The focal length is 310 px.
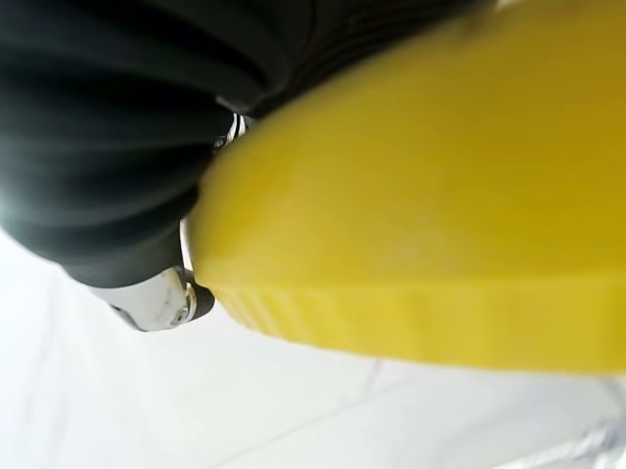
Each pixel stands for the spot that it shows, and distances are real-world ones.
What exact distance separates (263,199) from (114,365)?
0.769m

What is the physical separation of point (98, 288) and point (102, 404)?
763 mm

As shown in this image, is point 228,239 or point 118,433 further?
point 118,433

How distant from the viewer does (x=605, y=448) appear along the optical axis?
36.5 centimetres

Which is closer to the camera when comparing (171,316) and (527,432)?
(171,316)

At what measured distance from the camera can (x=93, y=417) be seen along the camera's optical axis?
659 mm

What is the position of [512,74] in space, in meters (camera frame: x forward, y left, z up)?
(0.037, -0.025, 0.021)

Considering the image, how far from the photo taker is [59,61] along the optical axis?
34 mm

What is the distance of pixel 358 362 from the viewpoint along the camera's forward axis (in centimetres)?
54.8

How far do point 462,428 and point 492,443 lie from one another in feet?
0.147

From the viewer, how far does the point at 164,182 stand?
0.175 feet

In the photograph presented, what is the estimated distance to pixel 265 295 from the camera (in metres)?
0.065

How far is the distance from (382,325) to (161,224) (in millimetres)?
46

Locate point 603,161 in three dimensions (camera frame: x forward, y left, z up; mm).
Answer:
(34, -34, 10)

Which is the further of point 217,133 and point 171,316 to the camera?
point 171,316

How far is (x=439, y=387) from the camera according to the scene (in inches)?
19.83

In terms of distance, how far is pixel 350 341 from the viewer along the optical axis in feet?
0.201
